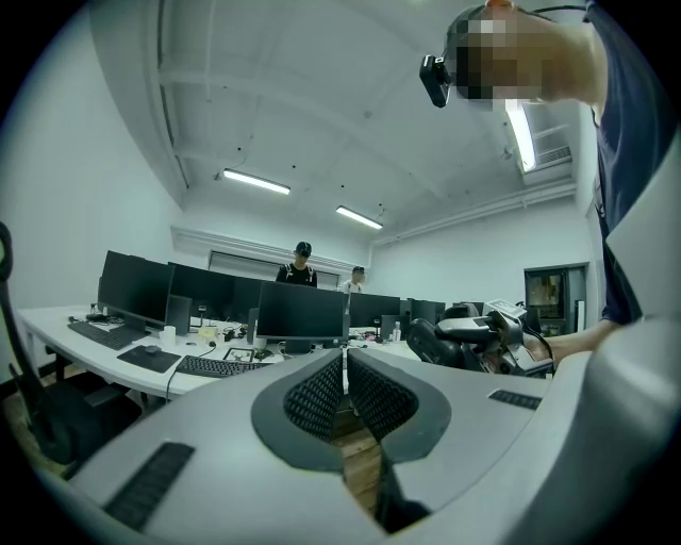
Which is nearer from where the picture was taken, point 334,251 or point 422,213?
point 422,213

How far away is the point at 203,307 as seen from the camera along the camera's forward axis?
1009mm

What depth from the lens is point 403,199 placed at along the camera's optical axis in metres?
3.367

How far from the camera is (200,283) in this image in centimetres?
100.0

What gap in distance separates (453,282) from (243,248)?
184.74 inches

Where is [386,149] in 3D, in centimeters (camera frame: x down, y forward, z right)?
(-196.0, 215.8, 74.8)

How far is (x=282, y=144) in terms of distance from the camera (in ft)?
7.272

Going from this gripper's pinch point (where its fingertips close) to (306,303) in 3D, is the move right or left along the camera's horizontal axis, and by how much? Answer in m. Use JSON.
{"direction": "left", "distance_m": 0.213}

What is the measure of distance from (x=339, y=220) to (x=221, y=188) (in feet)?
10.490

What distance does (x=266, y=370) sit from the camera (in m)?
0.073

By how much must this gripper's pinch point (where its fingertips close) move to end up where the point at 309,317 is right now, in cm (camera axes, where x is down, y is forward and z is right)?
(23.1, 84.5, -19.8)

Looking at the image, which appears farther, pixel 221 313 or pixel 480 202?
pixel 480 202

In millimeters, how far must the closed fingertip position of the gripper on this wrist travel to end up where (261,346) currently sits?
1023

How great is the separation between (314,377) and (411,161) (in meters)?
3.183

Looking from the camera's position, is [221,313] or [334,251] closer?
[221,313]

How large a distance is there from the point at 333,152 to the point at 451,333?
3.075 metres

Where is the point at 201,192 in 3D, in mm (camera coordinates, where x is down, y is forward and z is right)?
(-1860, 2830, -3232)

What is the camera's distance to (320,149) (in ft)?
7.661

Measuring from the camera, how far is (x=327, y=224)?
4434mm

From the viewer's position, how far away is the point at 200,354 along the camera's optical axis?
608 mm

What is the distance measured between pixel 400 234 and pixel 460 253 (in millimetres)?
1633

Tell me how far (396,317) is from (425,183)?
2.704 metres

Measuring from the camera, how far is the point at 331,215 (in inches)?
168.27

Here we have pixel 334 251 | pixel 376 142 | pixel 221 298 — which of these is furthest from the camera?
pixel 334 251

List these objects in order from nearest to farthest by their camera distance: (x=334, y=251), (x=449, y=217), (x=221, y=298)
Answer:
1. (x=221, y=298)
2. (x=449, y=217)
3. (x=334, y=251)

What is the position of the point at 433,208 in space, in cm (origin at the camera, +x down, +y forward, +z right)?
(-153.4, 340.7, 225.2)

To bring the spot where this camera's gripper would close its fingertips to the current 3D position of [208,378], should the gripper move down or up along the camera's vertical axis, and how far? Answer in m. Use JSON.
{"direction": "down", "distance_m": 0.374}
